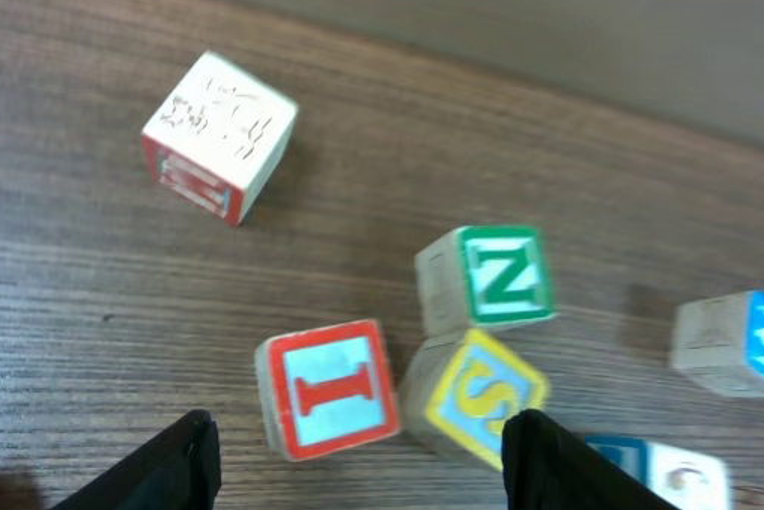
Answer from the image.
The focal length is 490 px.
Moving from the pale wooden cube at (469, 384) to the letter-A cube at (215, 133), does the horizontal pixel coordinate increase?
no

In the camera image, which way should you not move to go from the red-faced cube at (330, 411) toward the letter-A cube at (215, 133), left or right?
right

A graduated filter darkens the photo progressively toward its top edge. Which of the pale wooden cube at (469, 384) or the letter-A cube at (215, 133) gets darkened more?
the letter-A cube

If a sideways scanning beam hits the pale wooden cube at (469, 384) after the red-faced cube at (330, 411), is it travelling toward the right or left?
right

